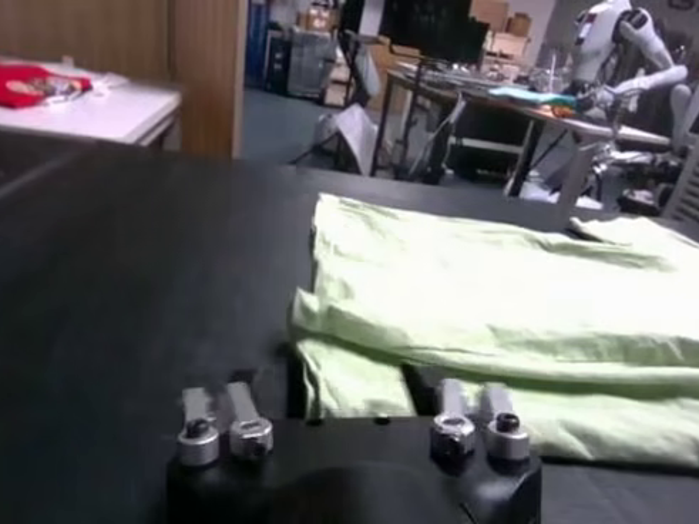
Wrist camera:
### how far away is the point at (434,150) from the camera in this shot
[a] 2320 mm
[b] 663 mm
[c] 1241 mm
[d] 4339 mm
a

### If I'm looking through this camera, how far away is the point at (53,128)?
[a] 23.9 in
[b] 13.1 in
a

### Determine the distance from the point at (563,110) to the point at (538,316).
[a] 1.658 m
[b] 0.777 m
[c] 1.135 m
a

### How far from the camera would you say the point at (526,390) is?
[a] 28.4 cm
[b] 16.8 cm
a

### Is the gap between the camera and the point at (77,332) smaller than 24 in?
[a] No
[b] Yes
b

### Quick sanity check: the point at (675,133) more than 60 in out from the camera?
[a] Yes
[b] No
a

